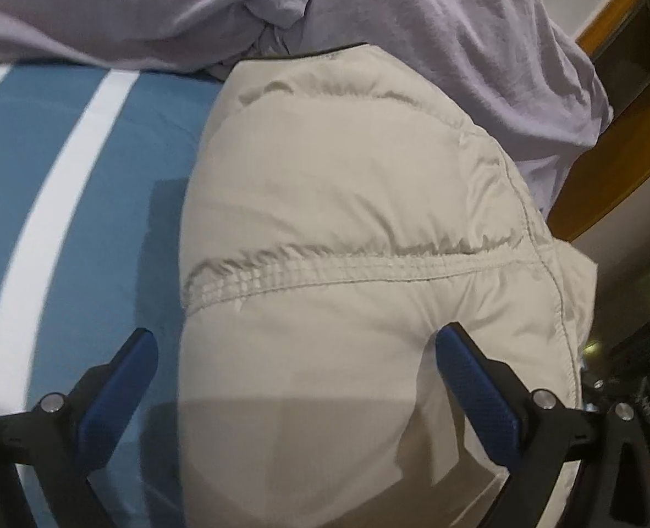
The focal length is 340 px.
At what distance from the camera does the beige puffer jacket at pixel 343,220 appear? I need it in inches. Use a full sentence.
Measured from the camera, the beige puffer jacket at pixel 343,220 is 4.5 in away.
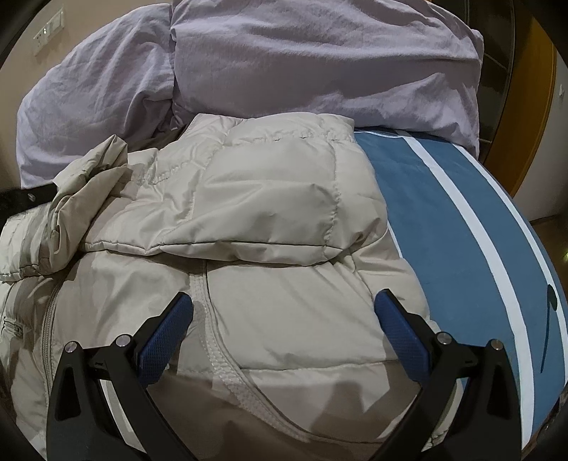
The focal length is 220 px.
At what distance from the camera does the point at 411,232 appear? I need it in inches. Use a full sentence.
Measured from the camera, the point at 411,232 is 6.8 in away.
